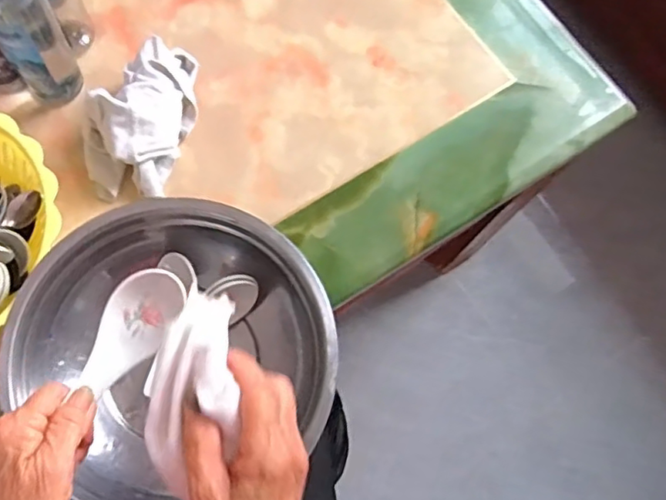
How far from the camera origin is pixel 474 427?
3.022ft

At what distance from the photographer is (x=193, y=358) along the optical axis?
1.110 feet

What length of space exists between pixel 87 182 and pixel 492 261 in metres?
0.756

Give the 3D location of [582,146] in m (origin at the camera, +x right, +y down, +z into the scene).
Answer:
(0.253, -0.105, 0.637)

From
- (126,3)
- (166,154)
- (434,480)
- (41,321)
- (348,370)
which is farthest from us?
(348,370)

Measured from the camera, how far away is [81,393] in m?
0.357

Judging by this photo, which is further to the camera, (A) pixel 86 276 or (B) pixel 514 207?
(B) pixel 514 207

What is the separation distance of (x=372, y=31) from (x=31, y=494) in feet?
1.789

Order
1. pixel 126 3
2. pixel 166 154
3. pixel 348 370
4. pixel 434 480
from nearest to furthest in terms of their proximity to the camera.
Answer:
pixel 166 154 → pixel 126 3 → pixel 434 480 → pixel 348 370

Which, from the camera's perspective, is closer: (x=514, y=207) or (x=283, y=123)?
(x=283, y=123)

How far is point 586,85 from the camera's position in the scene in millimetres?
662

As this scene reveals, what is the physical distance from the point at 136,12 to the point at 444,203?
385 millimetres

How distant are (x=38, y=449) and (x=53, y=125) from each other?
377 mm

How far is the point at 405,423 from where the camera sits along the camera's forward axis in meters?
0.986

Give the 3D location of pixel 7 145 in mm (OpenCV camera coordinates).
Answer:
(-303, -97, 540)

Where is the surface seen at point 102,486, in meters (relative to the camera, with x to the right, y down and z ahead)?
(-0.186, 0.191, 0.470)

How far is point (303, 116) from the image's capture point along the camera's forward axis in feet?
2.020

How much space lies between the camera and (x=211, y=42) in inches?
24.79

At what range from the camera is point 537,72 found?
660 millimetres

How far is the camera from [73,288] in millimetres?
492

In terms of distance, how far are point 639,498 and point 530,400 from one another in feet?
1.271

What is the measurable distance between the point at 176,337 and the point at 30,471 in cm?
10.4

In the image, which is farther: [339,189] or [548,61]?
[548,61]
